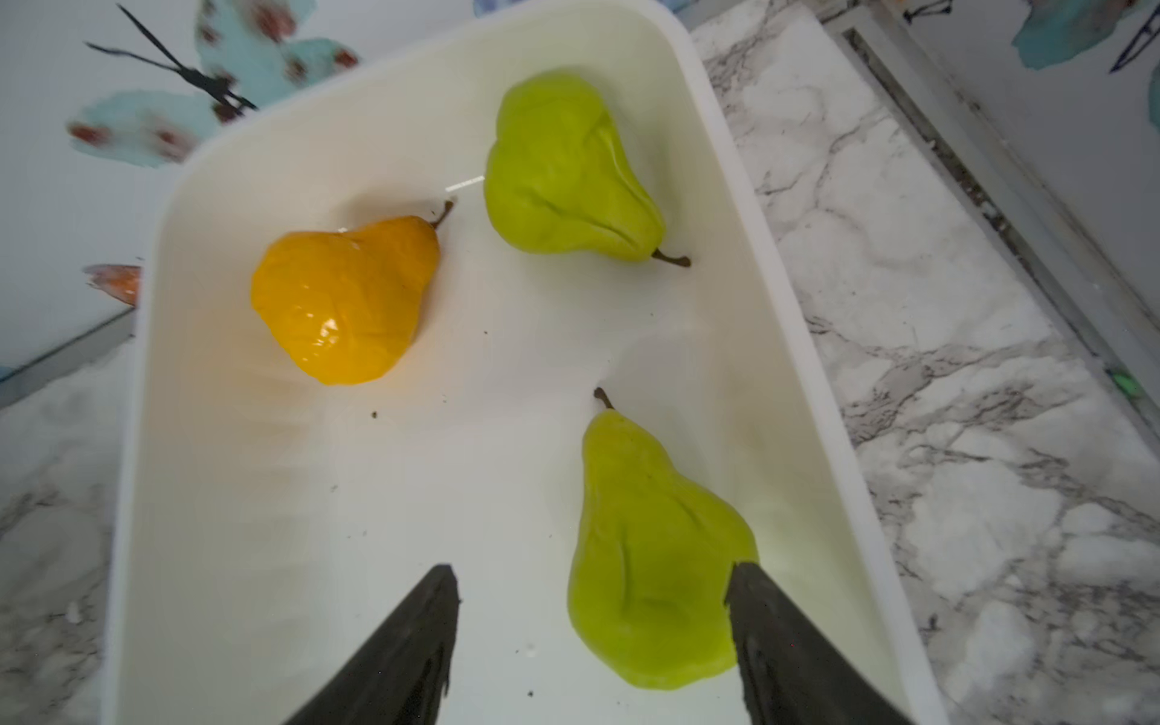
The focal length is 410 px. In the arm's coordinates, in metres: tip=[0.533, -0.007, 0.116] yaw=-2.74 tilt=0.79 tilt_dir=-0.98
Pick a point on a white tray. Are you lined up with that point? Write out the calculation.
White tray: pixel (208, 439)
Spot straight below the gripper: (604, 569)
Gap right in the picture ~ -0.177 m
Gap up in the picture ~ 0.041 m
Picture right, in the arm's axes = (cos(yaw), sin(yaw)) = (cos(-2.74), sin(-2.74)) = (-0.920, -0.391)
Picture up, in the arm's axes = (-sin(yaw), cos(yaw)) = (0.391, -0.920)
Move = gap right * picture right + gap up * picture up = -0.177 * (-0.920, -0.391) + 0.041 * (0.391, -0.920) = (0.179, 0.031) m
Goal = tip + move = (0.533, -0.007) + (0.179, 0.031) = (0.712, 0.024) m
Distance to move = sqrt(0.179**2 + 0.031**2) = 0.182 m
Lined up (within 0.02 m)? 0.182 >= 0.02, so no
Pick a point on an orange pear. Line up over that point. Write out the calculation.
Orange pear: pixel (344, 301)
Spot straight below the gripper: (604, 569)
Gap right in the picture ~ -0.109 m
Gap up in the picture ~ 0.093 m
Picture right, in the arm's axes = (cos(yaw), sin(yaw)) = (cos(-2.74), sin(-2.74)) = (-0.920, -0.391)
Picture up, in the arm's axes = (-sin(yaw), cos(yaw)) = (0.391, -0.920)
Move = gap right * picture right + gap up * picture up = -0.109 * (-0.920, -0.391) + 0.093 * (0.391, -0.920) = (0.137, -0.043) m
Goal = tip + move = (0.533, -0.007) + (0.137, -0.043) = (0.670, -0.050) m
Distance to move = sqrt(0.137**2 + (-0.043)**2) = 0.144 m
Lined up already (within 0.02 m)? 0.144 >= 0.02, so no
